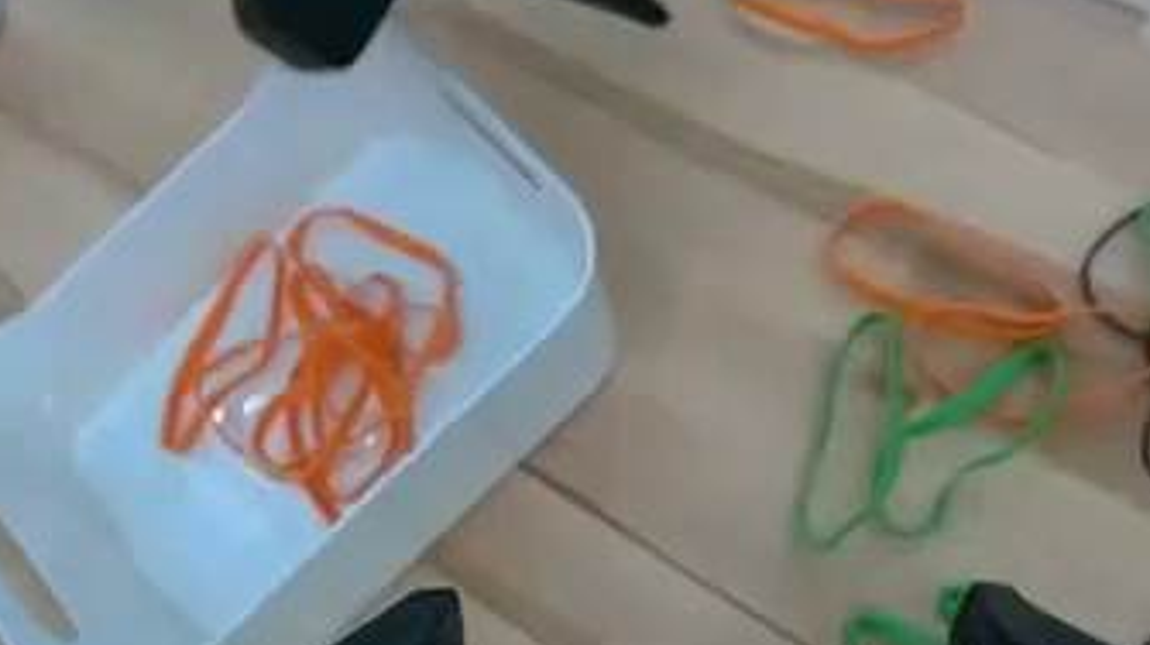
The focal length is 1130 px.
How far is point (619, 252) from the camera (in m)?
0.38
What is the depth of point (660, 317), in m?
0.37
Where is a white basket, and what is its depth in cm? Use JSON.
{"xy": [204, 581], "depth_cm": 37.8}
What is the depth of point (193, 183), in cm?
37.0
